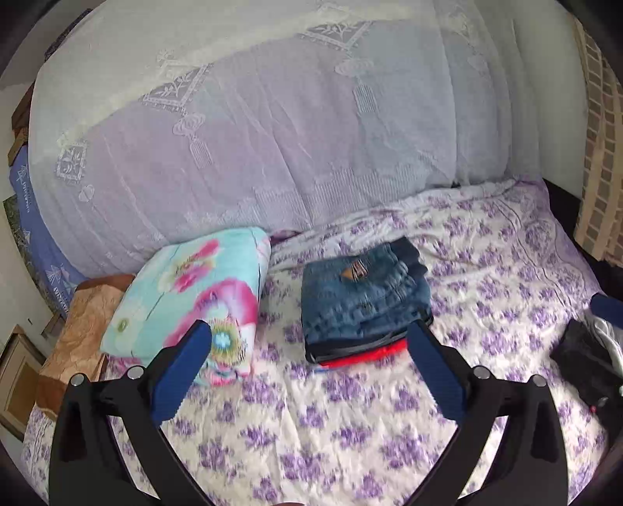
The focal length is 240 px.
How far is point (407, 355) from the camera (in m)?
0.41
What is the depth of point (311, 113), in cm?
52.6
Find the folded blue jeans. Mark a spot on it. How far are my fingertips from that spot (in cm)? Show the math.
Where the fingertips would meet: pixel (307, 318), depth ≈ 13.1 cm
Folded blue jeans: pixel (362, 296), depth ≈ 38.5 cm
Forward = object depth - fingertip depth = 38.5 - 13.1 = 25.4 cm
Right of the fingertips ≈ 9.0 cm
Down from the fingertips ≈ 3.2 cm
Total distance = sqrt(forward^2 + right^2 + down^2) = sqrt(25.4^2 + 9.0^2 + 3.2^2) = 27.1 cm
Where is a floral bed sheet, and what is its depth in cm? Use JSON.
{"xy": [351, 428], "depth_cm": 31.4}
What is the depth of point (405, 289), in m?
0.38
